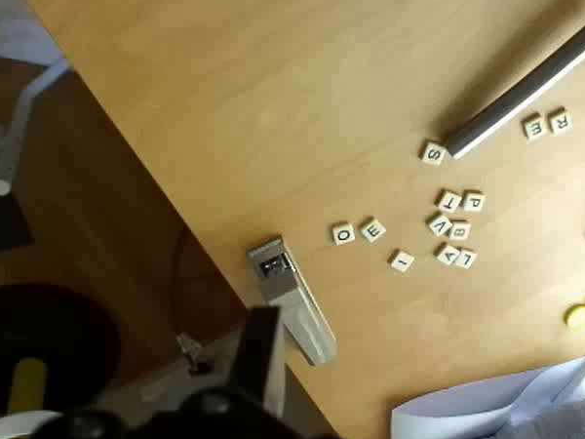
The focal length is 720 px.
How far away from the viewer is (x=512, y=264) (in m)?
0.711

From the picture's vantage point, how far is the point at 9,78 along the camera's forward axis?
1182 mm

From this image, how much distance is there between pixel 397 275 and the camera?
0.688 meters

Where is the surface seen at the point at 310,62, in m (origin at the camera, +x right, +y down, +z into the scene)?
(0.015, -0.122, 0.564)

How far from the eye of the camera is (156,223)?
1.370m

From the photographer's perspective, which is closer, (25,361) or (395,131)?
(395,131)

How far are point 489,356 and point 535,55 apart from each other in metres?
0.339

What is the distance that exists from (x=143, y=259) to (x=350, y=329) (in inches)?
30.37

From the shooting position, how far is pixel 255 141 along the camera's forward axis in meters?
0.588

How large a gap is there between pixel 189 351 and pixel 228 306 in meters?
0.129

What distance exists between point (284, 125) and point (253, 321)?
0.448 meters

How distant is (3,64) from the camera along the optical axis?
1168 mm

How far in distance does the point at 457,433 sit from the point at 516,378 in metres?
0.092

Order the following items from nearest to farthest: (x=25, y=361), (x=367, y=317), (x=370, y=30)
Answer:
(x=370, y=30), (x=367, y=317), (x=25, y=361)

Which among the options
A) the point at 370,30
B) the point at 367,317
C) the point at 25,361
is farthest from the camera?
the point at 25,361

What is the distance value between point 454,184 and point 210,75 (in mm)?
244

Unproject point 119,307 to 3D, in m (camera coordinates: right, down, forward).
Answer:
(-0.342, 0.177, 1.448)

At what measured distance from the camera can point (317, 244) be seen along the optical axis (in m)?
0.651

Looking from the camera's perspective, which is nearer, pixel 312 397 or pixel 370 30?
pixel 370 30

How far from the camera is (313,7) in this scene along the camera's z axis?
0.542 m

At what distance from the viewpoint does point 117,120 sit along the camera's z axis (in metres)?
0.554

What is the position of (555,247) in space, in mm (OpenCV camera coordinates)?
(267, 28, 710)
